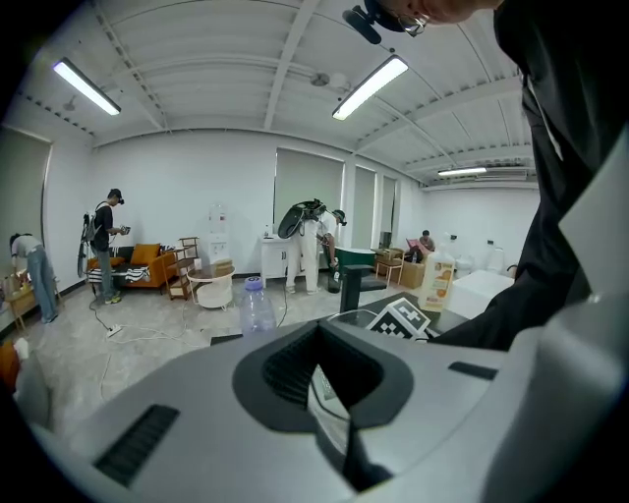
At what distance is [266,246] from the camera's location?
2.209m

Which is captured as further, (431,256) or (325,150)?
(325,150)

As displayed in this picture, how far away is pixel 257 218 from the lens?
2.526 meters

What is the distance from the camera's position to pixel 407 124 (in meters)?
1.647

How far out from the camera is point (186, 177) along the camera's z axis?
6.094 feet

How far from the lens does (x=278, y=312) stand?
1.682 m

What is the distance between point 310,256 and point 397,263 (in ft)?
5.895

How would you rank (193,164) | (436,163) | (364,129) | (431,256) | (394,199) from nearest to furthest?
(431,256), (193,164), (364,129), (436,163), (394,199)

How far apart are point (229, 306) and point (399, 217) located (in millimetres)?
4429

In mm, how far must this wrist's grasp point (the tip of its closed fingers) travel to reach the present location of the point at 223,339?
367

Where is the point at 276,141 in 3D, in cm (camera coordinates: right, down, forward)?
(-72.3, -204.4, 238.8)

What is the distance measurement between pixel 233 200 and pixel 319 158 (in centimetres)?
192.6

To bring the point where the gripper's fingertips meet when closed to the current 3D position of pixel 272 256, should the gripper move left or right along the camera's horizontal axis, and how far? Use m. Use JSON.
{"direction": "left", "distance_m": 0.674}

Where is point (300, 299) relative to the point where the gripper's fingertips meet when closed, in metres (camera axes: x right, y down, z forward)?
(-0.217, 0.640, 1.918)

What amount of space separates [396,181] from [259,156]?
365.9 centimetres

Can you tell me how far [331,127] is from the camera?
2275 millimetres

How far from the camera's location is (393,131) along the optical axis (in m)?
1.894

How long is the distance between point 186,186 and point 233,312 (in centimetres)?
218.3

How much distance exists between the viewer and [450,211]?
341.3 cm

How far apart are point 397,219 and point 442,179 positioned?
2137 millimetres

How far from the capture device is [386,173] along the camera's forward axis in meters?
3.530

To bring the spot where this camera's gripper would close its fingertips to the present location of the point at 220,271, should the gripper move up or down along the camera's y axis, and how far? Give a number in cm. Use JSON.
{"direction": "down", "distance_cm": 21.0}

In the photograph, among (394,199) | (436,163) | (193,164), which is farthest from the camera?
(394,199)

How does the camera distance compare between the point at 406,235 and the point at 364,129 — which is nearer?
the point at 364,129

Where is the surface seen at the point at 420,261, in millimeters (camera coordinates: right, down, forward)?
(2040, 228, 2530)

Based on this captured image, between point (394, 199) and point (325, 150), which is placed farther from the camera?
point (394, 199)

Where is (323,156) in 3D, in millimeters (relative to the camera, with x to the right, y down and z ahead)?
(185, -1979, 2830)
